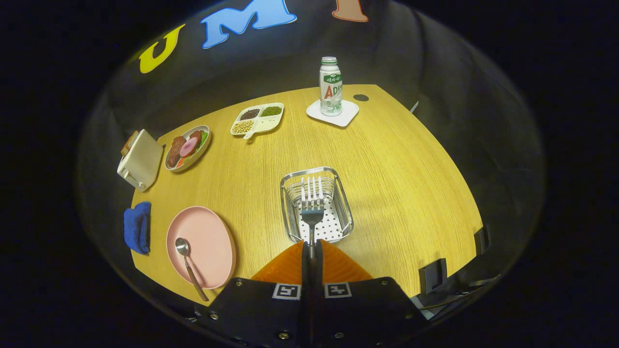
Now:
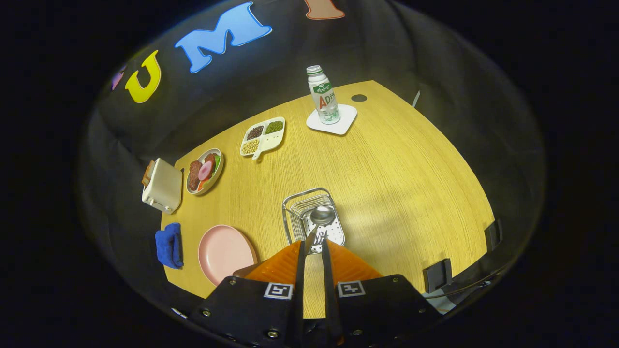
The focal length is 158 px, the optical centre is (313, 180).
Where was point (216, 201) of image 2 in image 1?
[195, 180]
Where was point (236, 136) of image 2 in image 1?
[229, 115]
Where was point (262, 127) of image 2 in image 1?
[258, 110]
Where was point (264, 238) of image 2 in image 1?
[245, 225]
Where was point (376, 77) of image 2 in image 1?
[380, 82]
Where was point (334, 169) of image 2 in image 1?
[332, 158]
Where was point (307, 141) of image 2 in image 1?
[305, 128]
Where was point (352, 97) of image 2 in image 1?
[354, 96]
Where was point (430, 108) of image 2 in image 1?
[426, 119]
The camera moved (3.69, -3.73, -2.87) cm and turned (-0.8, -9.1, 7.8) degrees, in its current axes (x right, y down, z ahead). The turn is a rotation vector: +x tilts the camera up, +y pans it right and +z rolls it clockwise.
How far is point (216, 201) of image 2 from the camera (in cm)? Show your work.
Same point in image 1: (195, 180)
Lens distortion: too large to triangulate
Depth by eye ≈ 40.1 cm
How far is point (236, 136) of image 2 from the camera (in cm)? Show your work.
Same point in image 1: (229, 115)
Lens distortion: too large to triangulate
Depth by eye ≈ 56.9 cm
